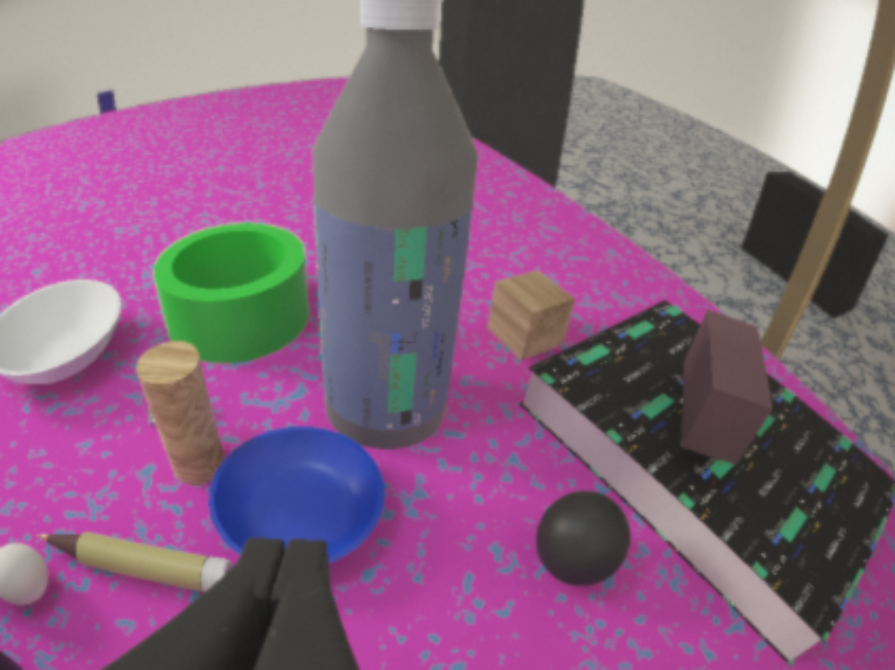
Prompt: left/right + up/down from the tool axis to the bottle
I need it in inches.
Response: right: 0.9 inches; up: 2.9 inches

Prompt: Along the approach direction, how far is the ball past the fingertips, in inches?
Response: approximately 3.3 inches

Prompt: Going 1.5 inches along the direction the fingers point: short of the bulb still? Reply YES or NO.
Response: YES

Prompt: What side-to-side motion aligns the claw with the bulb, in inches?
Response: left: 5.7 inches

